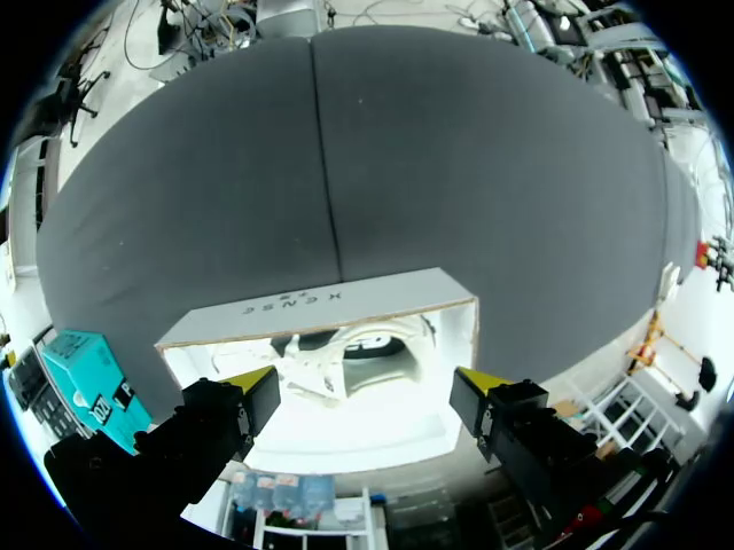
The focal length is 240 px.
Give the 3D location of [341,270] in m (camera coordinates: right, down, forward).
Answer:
(-0.033, -0.013, 0.299)

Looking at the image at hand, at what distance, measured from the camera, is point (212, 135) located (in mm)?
224

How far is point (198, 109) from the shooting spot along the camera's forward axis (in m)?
0.206

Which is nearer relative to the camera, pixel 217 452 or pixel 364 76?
pixel 217 452

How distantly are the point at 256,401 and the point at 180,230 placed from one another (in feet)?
1.005

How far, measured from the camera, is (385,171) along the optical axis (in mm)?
264

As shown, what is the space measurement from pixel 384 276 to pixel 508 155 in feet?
0.814

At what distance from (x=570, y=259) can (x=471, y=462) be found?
2665mm

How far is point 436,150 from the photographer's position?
0.851 feet

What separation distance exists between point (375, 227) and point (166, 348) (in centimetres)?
30.1

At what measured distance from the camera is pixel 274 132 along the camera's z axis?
23.6 centimetres

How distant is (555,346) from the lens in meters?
0.391

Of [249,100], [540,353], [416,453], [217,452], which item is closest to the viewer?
[217,452]

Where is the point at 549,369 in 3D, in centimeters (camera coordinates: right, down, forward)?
(41.8, 20.3, 41.4)

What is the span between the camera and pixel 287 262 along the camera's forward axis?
0.952 ft

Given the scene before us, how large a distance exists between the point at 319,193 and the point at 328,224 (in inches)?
1.53

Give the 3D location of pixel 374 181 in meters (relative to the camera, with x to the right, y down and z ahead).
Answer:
(0.008, -0.117, 0.268)

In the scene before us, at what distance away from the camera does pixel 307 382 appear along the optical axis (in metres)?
0.230

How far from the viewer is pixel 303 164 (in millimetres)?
253

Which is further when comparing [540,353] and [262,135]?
[540,353]

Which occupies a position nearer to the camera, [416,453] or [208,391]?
[208,391]

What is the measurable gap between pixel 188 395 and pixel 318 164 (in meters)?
0.263

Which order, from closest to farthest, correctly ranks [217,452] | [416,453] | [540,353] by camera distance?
[217,452] → [416,453] → [540,353]
